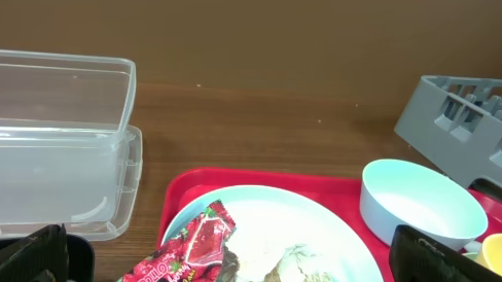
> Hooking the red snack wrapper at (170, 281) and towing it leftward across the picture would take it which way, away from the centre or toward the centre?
away from the centre
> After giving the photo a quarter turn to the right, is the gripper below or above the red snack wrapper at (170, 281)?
below
